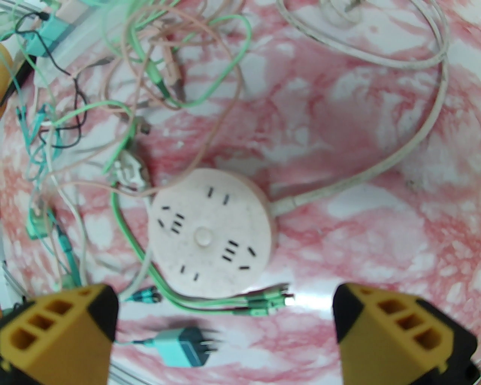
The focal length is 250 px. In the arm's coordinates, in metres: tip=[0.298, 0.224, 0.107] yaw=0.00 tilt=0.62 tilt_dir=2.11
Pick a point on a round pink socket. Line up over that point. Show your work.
Round pink socket: pixel (210, 233)
Spot straight below the gripper: (269, 260)
Error right in the picture ≈ -0.043 m
Error up in the picture ≈ 0.017 m
Picture right, in the arm's axes = (cos(yaw), sin(yaw)) = (cos(0.00), sin(0.00)) = (1.000, 0.000)
Picture up, in the arm's axes = (-sin(yaw), cos(yaw)) = (0.000, 1.000)
Move = error right · picture right + error up · picture up = -0.043 · (1.000, 0.000) + 0.017 · (0.000, 1.000) = (-0.043, 0.017) m
Goal = tip + move = (0.298, 0.224) + (-0.043, 0.017) = (0.255, 0.241) m
Distance to move = √((-0.043)² + 0.017²) = 0.046 m
Lined up to begin with (within 0.02 m)? 0.046 ≥ 0.02, so no
